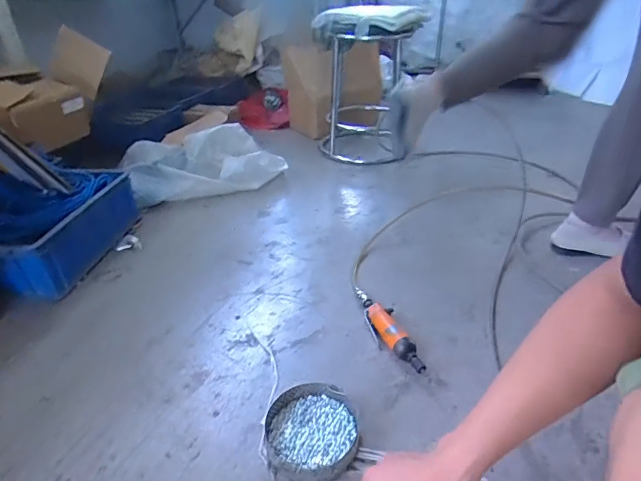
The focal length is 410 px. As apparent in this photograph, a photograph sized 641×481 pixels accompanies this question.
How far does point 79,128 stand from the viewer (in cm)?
143.8

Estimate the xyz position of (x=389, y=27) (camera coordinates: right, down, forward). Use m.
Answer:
(0.230, -0.712, 1.366)

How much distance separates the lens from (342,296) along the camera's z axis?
2.984ft

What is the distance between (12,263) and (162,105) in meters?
1.236

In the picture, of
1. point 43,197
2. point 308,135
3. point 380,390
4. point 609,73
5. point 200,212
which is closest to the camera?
point 380,390

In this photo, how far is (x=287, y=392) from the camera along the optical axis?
2.168 feet

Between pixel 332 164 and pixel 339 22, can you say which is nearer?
pixel 339 22

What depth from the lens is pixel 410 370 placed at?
27.96 inches

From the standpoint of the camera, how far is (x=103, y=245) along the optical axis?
41.72 inches

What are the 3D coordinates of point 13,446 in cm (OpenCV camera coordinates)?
(-47.4, 31.7, 63.1)

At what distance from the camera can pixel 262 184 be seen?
1.379 meters

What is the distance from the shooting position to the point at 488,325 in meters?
0.823

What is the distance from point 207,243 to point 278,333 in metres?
0.396

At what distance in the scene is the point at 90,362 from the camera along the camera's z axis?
75.9 centimetres

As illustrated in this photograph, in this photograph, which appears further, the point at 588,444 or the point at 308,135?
the point at 308,135

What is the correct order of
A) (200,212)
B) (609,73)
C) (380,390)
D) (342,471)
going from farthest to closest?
(200,212) → (609,73) → (380,390) → (342,471)

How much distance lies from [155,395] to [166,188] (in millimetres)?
743

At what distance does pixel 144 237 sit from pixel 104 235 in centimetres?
10.1

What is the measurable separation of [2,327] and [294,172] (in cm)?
90.4

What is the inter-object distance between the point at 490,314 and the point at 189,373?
1.976ft

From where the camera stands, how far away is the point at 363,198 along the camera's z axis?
4.383ft

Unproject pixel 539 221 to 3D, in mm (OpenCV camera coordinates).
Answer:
(628, -55, 1174)

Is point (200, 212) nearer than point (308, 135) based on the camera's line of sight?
Yes
